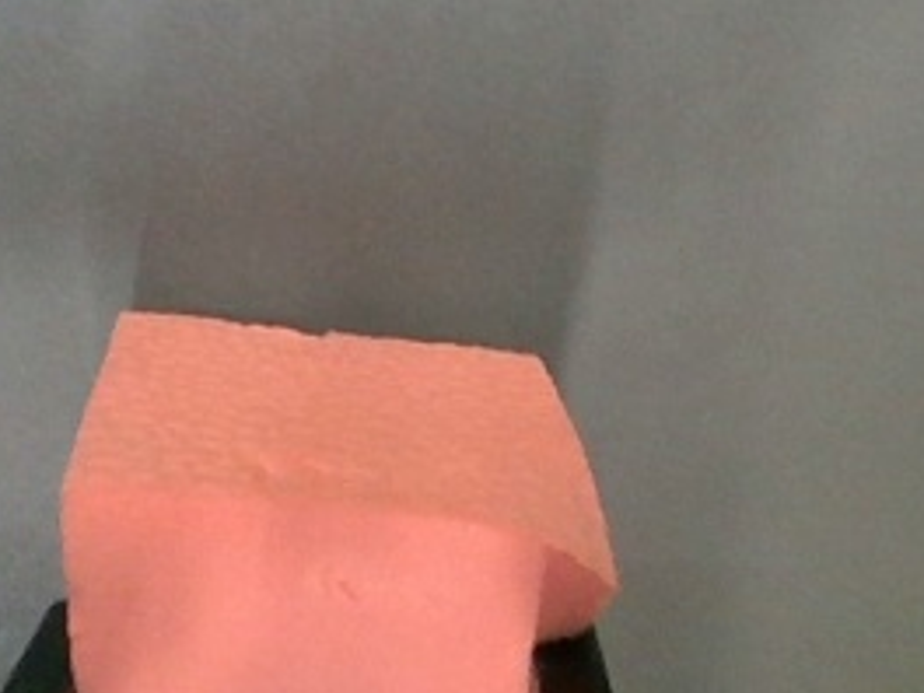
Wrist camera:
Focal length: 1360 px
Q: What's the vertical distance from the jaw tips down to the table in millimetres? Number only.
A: 46
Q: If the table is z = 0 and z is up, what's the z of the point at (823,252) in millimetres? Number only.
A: 0
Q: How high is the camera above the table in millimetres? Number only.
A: 196
